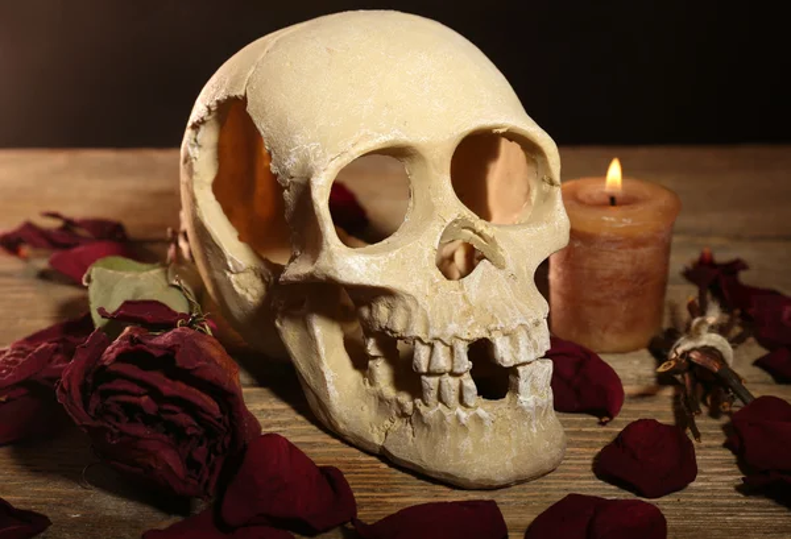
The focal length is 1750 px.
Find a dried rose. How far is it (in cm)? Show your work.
Position in the image: (161, 406)
Edge pixels: (74, 361), (243, 446)
Span in pixels = √((243 − 74)² + (446 − 361)²) = 189 px
Physical span ≈ 6.1 cm
Depth = focal length × physical span / span in pixels = 1750 × 6.1 / 189 = 56.5 cm
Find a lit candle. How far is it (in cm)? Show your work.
Position in the image: (612, 262)
Edge pixels: (597, 351), (618, 161)
Span in pixels = √((618 − 597)² + (351 − 161)²) = 191 px
Physical span ≈ 7.3 cm
Depth = focal length × physical span / span in pixels = 1750 × 7.3 / 191 = 66.9 cm
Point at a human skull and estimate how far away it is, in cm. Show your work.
Position in the image: (404, 280)
Edge pixels: (281, 30), (506, 481)
Span in pixels = √((506 − 281)² + (481 − 30)²) = 504 px
Physical span ≈ 17.4 cm
Depth = focal length × physical span / span in pixels = 1750 × 17.4 / 504 = 60.4 cm
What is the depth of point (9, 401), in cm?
62.3
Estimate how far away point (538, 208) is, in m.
0.628
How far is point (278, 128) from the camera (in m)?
0.604
